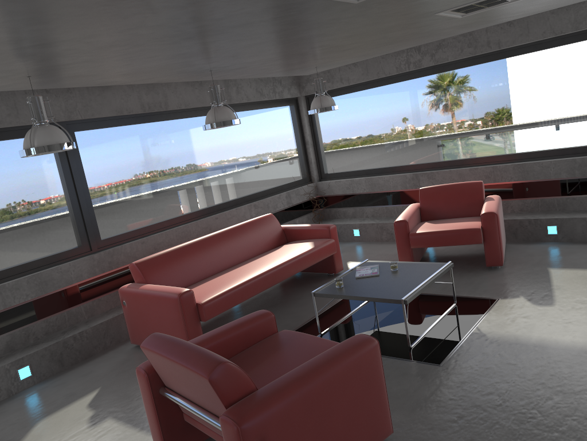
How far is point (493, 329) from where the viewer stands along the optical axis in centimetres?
428

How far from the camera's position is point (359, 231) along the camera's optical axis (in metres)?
8.12

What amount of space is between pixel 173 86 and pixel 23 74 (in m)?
3.11

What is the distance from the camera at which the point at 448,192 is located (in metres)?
6.53

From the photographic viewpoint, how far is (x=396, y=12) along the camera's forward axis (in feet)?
12.6

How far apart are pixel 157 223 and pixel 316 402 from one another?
4.38 m

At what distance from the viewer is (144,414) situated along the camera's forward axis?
12.9 feet

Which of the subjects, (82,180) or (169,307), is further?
(82,180)

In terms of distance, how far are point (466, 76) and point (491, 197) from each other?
1859 mm

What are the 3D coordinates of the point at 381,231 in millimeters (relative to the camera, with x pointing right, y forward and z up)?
(1363, 7873, -173)

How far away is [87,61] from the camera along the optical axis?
3544 millimetres

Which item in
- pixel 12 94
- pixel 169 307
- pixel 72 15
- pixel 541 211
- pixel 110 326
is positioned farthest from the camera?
pixel 541 211

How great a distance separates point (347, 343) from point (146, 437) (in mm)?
1716

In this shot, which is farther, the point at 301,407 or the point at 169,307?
the point at 169,307

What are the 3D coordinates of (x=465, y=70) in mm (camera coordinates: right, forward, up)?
(2391, 7057, 2073)

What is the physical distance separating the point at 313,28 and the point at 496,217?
3056 mm

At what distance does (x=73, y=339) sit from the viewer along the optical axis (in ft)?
17.0

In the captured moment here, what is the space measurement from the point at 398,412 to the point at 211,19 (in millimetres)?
2740

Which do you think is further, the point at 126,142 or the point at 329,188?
the point at 329,188

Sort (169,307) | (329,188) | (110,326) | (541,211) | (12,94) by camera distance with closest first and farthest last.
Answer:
(169,307)
(12,94)
(110,326)
(541,211)
(329,188)

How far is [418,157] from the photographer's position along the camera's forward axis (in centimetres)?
781

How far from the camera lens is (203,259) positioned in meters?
5.82

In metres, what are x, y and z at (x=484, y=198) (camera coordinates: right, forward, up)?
(2.38, 6.36, 0.28)
